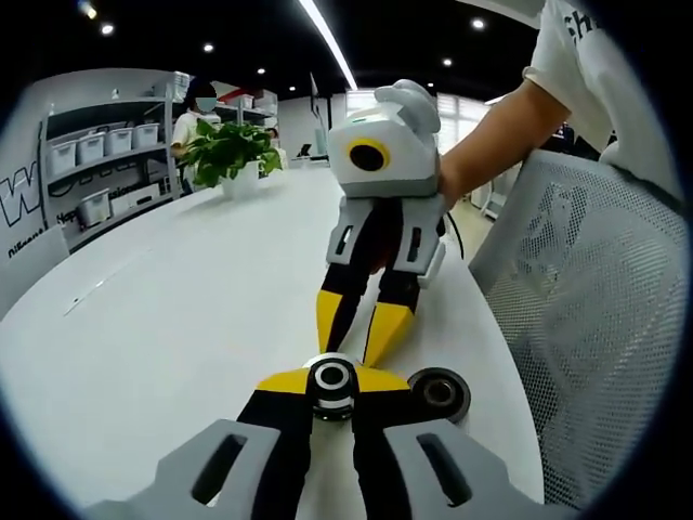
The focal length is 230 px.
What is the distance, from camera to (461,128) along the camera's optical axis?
4.391 metres

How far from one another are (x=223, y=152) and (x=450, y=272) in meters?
0.725

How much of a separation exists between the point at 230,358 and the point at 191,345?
4.4 centimetres

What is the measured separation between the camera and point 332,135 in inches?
5.18

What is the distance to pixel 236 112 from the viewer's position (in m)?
2.727

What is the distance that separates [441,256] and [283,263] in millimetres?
202

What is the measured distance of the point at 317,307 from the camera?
15.9 centimetres

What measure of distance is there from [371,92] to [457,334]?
19.854 ft

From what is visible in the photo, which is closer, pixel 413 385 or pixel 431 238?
pixel 413 385

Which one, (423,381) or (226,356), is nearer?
(423,381)

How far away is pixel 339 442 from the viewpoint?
98 millimetres

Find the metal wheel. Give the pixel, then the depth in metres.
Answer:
(330,380), 0.126 metres

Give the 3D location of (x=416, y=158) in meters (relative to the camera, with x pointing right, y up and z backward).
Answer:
(0.048, 0.066, -0.129)

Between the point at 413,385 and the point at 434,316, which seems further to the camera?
the point at 434,316

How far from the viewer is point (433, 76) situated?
337.8cm

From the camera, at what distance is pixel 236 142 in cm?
60.6

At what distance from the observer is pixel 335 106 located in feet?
15.522

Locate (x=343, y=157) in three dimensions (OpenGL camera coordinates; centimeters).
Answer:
(0.2, 7.0, -14.1)
